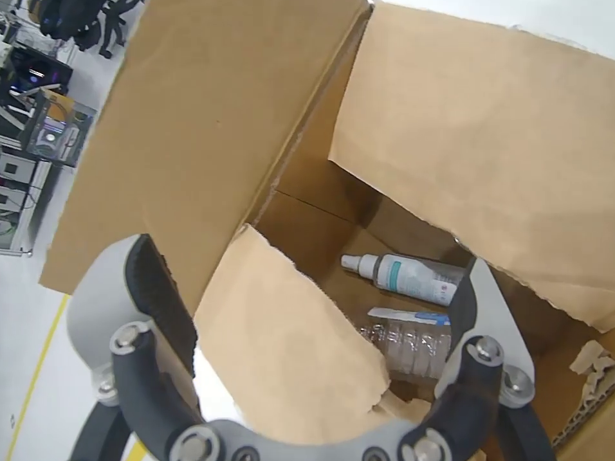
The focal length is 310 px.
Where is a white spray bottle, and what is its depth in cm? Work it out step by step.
Position in the image: (401, 271)
Endpoints: (394, 292), (405, 256)
Size in pixels = sqrt((405 - 394)^2 + (292 - 256)^2) = 38 px
True size ≈ 3.7 cm
Distance from the camera = focal length * true size / size in pixels = 310 * 3.7 / 38 = 30.2 cm
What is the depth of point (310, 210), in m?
0.303
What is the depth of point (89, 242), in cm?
22.3
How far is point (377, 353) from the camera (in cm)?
17.2
